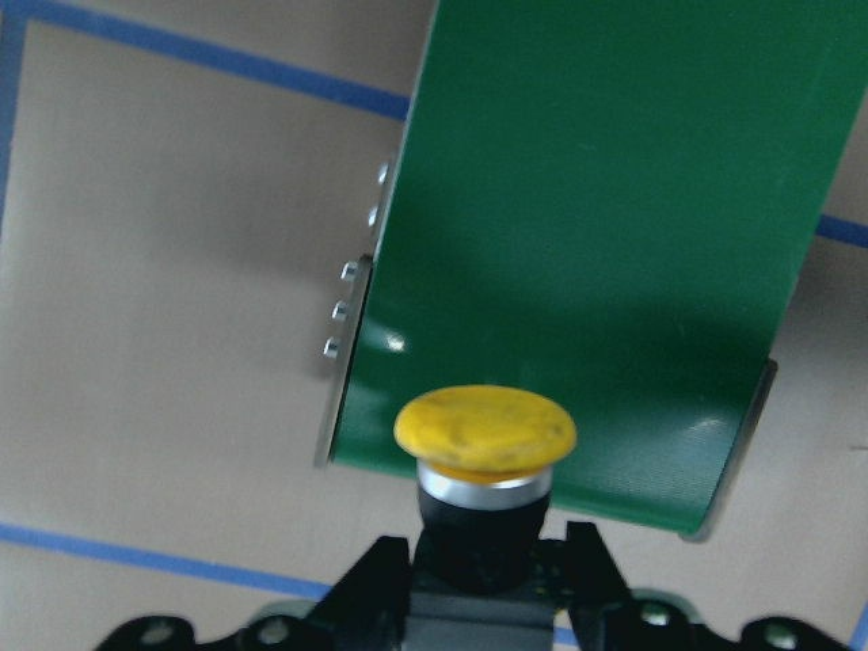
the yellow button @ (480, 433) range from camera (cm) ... 14.0
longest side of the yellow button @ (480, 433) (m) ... 0.042
